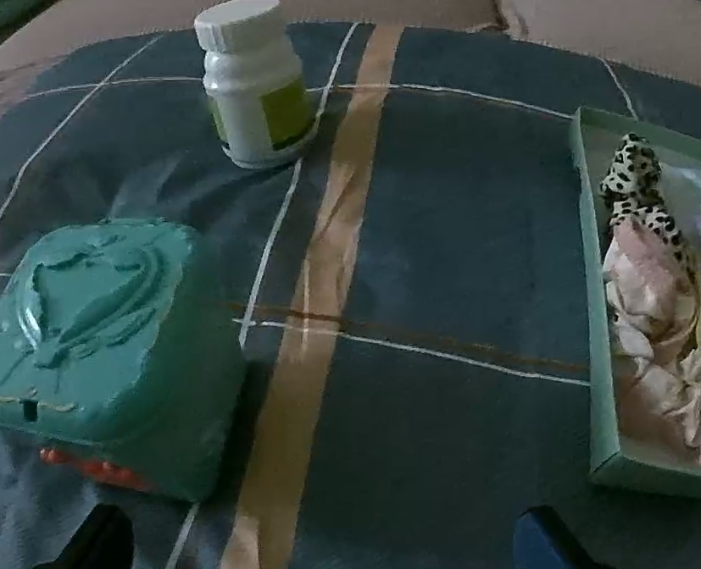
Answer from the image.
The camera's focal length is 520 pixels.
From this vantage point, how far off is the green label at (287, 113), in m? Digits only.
0.297

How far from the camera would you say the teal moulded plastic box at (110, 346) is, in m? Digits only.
0.136

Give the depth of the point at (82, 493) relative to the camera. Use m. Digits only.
0.182

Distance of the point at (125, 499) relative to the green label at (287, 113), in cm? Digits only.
22.6

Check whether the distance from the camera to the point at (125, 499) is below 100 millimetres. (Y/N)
N.

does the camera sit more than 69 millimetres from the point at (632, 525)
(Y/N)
Y.

